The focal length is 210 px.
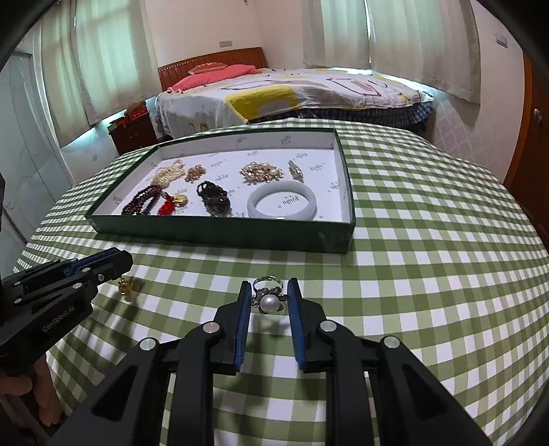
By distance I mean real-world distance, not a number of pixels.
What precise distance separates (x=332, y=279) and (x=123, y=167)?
516mm

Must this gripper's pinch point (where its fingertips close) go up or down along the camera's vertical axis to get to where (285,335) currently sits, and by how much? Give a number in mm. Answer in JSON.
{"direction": "down", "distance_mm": 29}

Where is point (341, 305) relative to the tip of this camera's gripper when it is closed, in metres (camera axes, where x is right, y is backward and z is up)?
(0.051, -0.006, -0.012)

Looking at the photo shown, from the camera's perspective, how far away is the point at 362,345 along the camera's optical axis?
6.5cm

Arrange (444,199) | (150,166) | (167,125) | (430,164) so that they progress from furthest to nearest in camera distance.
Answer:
(167,125)
(150,166)
(430,164)
(444,199)

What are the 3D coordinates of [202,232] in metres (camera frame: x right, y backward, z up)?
(-0.057, -0.178, 0.003)

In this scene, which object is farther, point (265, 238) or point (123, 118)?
point (123, 118)

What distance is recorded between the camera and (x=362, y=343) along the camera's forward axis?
0.066m

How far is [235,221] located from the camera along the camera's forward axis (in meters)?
0.157

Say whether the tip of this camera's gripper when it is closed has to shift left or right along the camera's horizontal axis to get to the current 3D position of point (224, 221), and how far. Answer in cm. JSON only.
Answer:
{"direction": "left", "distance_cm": 3.5}

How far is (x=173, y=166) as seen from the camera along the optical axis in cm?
32.6

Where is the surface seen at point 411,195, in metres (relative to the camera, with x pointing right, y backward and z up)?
(0.174, -0.208, 0.049)

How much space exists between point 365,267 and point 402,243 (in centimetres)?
4.9

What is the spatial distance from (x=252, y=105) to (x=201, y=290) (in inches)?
20.64

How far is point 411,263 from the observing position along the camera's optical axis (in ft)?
0.482

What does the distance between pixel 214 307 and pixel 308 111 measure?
64.1cm

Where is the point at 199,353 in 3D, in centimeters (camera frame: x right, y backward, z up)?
(-2.3, -6.0, -4.0)

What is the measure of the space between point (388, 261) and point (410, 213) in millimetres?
77

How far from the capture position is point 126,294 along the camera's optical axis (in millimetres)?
152

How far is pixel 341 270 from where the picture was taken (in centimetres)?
15.5

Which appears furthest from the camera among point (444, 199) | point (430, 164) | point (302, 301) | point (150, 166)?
point (150, 166)

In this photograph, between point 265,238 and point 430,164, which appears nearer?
point 265,238

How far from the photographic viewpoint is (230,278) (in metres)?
0.163

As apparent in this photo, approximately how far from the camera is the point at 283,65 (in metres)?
1.937

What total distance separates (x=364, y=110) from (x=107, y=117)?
242.7 cm

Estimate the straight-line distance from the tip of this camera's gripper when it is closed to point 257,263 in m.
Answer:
0.044

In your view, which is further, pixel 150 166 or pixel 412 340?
pixel 150 166
